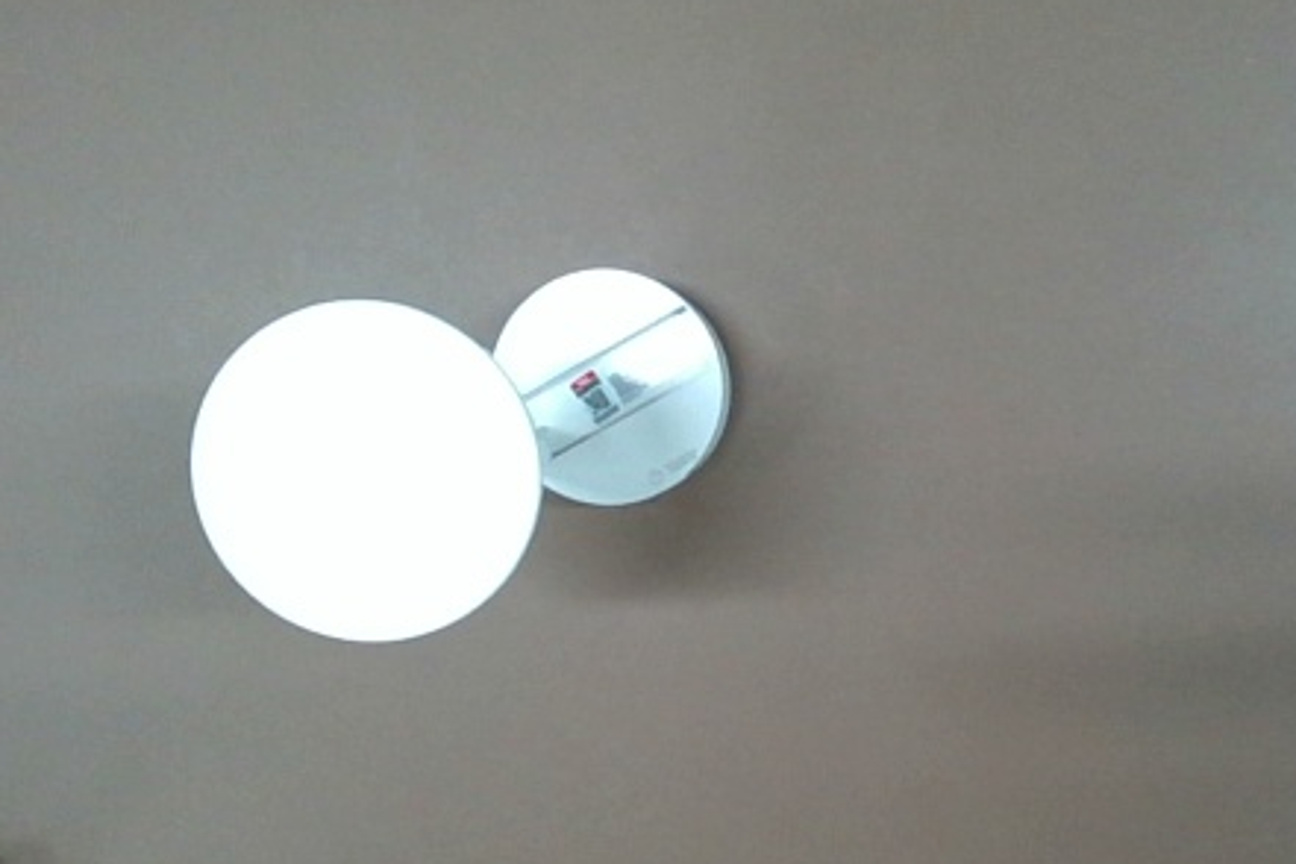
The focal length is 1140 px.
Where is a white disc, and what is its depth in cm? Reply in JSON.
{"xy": [365, 448], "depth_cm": 39.0}
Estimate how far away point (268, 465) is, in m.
0.39
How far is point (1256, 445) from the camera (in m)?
0.60
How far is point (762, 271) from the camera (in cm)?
59.1
